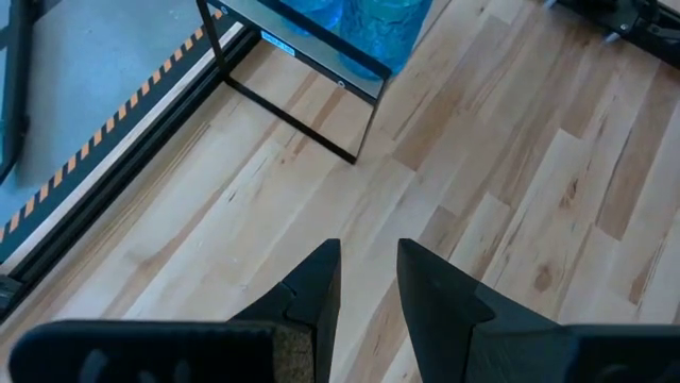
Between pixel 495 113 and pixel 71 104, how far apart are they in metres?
1.53

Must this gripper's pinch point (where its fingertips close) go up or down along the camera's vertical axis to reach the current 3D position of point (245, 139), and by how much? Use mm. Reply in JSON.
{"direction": "up", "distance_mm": 87}

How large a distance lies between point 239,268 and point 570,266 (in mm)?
396

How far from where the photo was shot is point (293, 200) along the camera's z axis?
1.354 feet

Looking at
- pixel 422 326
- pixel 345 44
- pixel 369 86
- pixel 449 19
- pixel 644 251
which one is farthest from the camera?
pixel 449 19

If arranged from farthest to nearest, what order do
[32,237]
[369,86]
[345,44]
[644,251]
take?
[644,251] → [32,237] → [369,86] → [345,44]

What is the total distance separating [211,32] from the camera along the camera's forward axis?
365 millimetres

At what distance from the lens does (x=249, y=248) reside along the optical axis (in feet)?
1.29

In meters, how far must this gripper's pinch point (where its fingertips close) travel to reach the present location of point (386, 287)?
0.30

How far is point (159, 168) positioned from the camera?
1.341ft

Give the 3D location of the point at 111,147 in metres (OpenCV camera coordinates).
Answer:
(-0.270, -0.055, 0.398)

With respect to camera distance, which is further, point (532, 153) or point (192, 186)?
point (532, 153)

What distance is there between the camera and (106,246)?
0.38 m

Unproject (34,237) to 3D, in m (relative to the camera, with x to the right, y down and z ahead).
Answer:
(-0.330, 0.046, 0.365)

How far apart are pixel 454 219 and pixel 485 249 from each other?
0.166 feet

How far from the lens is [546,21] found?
1.714 ft

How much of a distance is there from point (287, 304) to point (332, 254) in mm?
29

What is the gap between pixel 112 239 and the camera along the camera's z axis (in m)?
0.38

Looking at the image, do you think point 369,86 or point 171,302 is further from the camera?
point 171,302

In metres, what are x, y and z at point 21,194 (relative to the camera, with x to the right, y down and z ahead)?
(-1.137, -0.002, 1.207)

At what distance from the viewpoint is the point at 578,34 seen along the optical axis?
1.709 ft

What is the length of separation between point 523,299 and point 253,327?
0.44 meters

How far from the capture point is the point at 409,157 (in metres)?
0.44

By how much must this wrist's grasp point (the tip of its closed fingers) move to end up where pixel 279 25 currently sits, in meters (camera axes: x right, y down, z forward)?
(-0.062, -0.161, 0.177)

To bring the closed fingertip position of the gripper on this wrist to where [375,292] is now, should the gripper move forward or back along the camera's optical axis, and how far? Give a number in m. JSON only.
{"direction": "forward", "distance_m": 0.282}

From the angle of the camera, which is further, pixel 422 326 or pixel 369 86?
pixel 369 86

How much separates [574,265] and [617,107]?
0.816 feet
